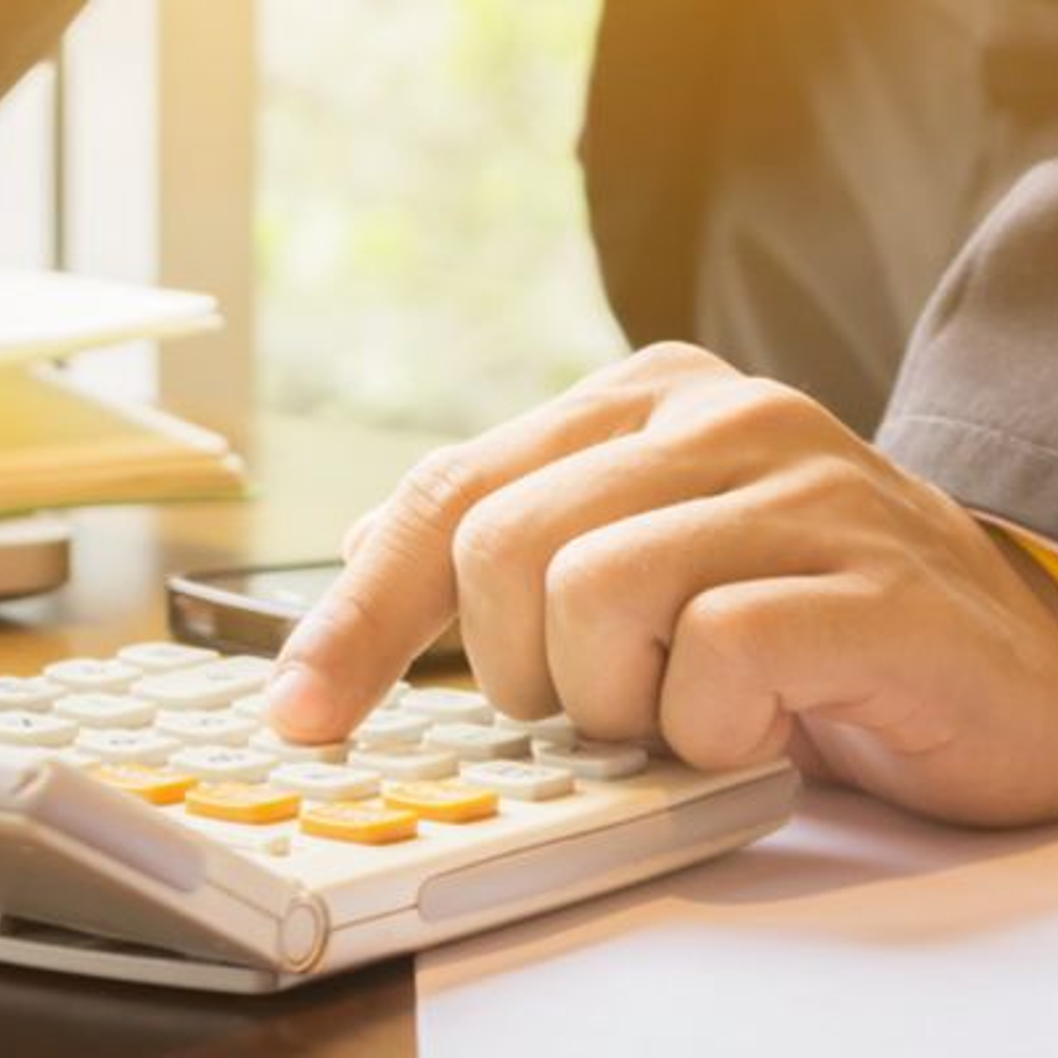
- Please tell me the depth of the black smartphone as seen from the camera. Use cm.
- Approx. 91.2cm.
